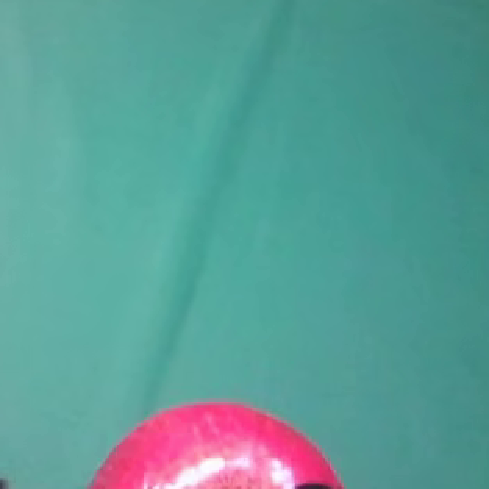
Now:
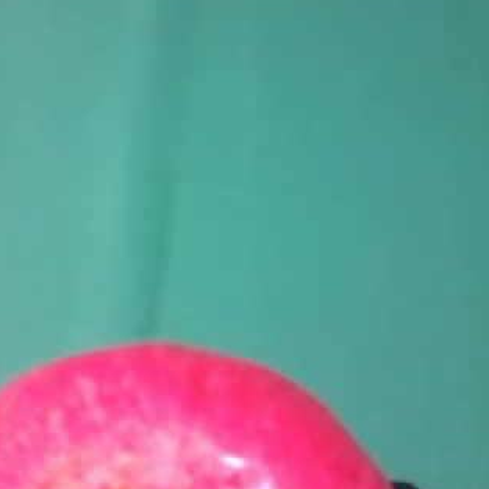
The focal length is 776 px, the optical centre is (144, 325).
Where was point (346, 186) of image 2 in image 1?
[282, 223]
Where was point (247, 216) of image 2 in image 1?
[214, 232]
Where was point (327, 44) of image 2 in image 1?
[283, 126]
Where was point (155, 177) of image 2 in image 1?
[154, 195]
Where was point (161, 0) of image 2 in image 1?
[175, 76]
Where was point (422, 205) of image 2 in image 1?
[330, 243]
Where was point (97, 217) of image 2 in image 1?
[111, 216]
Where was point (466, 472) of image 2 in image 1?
[331, 417]
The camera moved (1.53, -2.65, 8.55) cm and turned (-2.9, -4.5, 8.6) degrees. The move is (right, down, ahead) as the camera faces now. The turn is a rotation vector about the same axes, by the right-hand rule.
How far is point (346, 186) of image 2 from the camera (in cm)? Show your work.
In image 1: (282, 223)
Lens distortion: small
Corrected for the turn = (282, 223) rotated by (2.9, 4.5, -8.6) degrees = (327, 156)
Shift in y = 156 - 186 = -30 px
Pixels from centre = 156 - 325 = -169 px
Depth = (focal length * move down - pixels from centre * move ahead) / shift = (776 * (-2.65) - (-169) * 8.55) / (-30) = (-2056.4 - (-1444.95)) / (-30) = -611.45 / (-30) = 20.4 cm
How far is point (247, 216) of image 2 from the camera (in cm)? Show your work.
In image 1: (214, 232)
Lens distortion: small
Corrected for the turn = (214, 232) rotated by (2.9, 4.5, -8.6) degrees = (259, 177)
Shift in y = 177 - 216 = -39 px
Pixels from centre = 177 - 325 = -148 px
Depth = (focal length * move down - pixels from centre * move ahead) / shift = (776 * (-2.65) - (-148) * 8.55) / (-39) = (-2056.4 - (-1265.4)) / (-39) = -791 / (-39) = 20.3 cm
